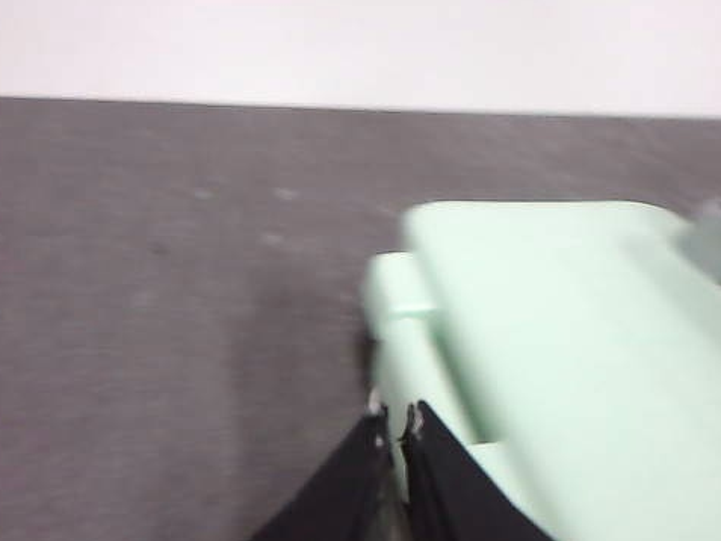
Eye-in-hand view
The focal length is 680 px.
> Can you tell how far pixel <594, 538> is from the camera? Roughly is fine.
20 centimeters
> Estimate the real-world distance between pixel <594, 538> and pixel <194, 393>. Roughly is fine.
22 centimeters
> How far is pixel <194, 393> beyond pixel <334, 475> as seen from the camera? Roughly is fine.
26 centimeters
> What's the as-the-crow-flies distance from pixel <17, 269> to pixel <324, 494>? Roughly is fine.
40 centimeters
